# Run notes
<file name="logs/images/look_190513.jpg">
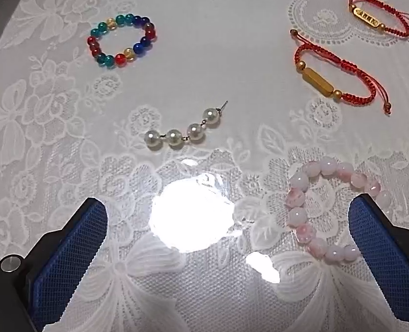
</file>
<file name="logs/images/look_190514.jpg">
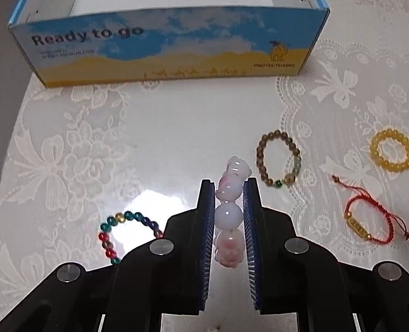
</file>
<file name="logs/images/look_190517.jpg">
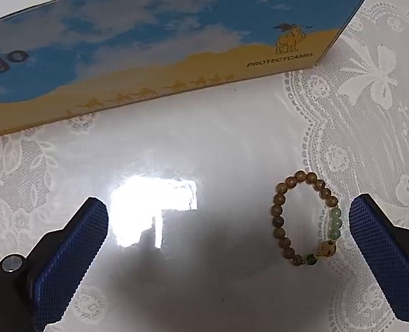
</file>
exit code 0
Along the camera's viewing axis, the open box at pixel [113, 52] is 14.6 cm out.
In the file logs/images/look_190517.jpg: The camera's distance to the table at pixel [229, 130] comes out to 21.3 cm.
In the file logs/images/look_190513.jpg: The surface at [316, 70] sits 22.6 cm from the camera.
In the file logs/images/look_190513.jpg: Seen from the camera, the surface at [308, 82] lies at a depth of 22.1 cm.
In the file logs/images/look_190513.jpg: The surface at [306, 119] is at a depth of 21.2 cm.
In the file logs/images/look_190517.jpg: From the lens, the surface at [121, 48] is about 14.5 cm away.
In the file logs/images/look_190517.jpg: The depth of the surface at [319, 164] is 21.0 cm.
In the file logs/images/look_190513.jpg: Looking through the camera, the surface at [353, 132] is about 20.4 cm away.
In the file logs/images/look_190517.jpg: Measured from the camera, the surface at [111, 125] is 21.0 cm away.
